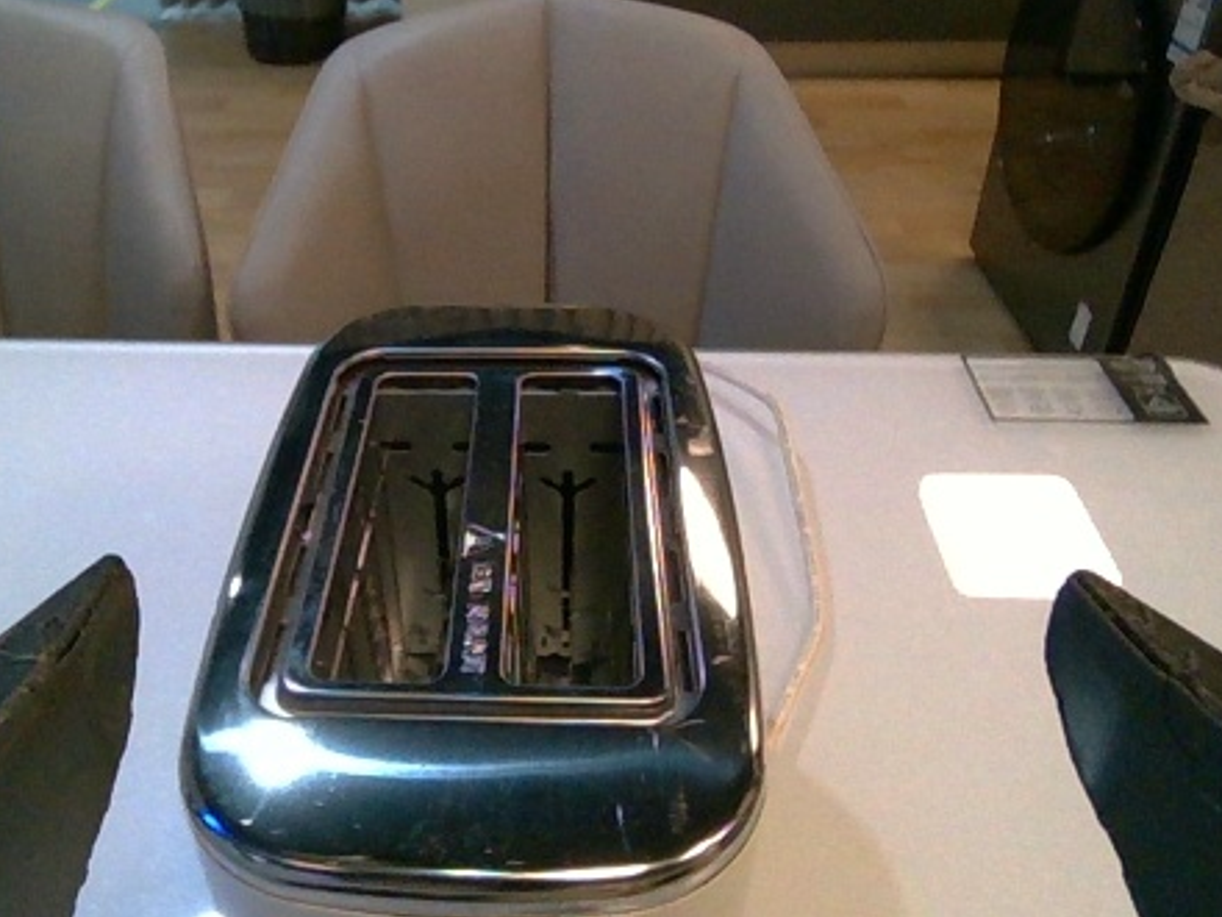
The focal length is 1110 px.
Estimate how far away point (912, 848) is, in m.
0.45
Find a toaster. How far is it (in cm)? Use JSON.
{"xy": [473, 787], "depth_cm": 26.5}
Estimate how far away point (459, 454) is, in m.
0.43
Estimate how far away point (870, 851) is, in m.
0.45
